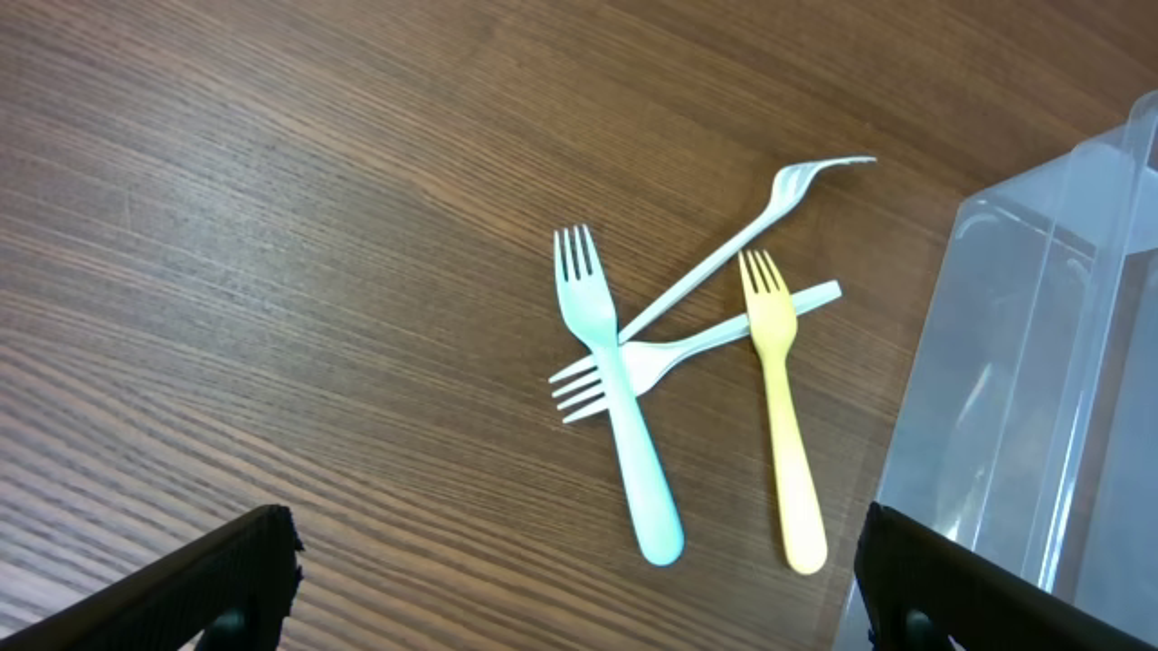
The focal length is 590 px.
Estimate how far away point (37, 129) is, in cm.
23.6
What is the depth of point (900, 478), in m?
0.302
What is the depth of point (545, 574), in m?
0.257
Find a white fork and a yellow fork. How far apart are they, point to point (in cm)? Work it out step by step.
White fork: at (648, 358), depth: about 27.3 cm
Yellow fork: at (766, 290), depth: about 29.2 cm
Difference across the image: about 6.9 cm
Depth difference = 29.2 - 27.3 = 1.9 cm
Total distance = sqrt(difference across the image^2 + depth difference^2) = sqrt(6.9^2 + 1.9^2) = 7.2 cm
